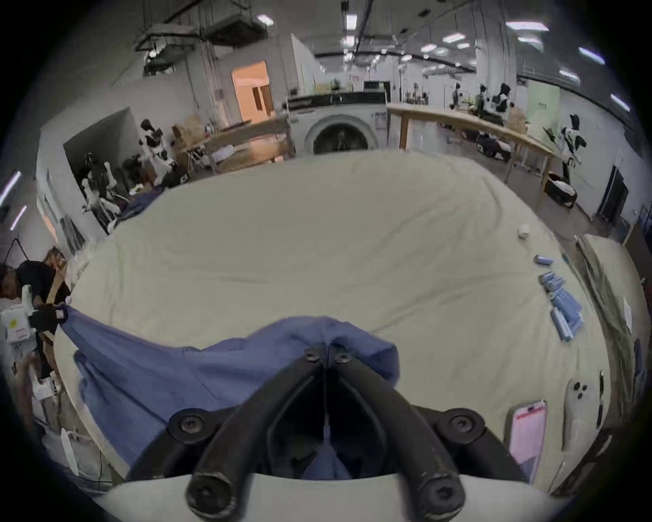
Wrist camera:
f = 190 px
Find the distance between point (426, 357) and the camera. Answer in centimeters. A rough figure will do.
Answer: 20 cm
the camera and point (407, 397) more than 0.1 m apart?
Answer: yes
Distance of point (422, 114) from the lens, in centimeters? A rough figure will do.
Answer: 82 cm
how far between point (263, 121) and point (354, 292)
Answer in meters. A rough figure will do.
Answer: 1.36 m
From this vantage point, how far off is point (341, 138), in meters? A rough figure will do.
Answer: 1.05 m
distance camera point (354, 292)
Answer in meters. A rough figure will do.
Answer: 0.27 m
